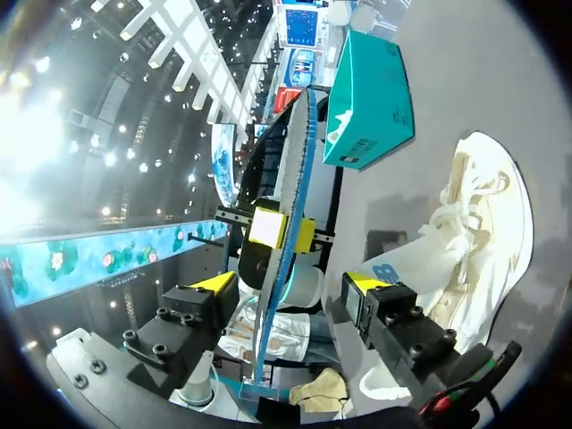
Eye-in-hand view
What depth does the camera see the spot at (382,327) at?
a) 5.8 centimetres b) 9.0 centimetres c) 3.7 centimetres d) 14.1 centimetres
a
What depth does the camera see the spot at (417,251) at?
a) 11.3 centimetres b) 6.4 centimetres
a
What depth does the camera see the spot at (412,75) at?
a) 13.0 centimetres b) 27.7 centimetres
b
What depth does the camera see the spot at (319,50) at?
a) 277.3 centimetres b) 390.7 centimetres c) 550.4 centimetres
c
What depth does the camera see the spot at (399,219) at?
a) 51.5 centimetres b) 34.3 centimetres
b
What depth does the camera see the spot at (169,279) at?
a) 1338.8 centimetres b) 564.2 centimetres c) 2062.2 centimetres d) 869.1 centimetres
b
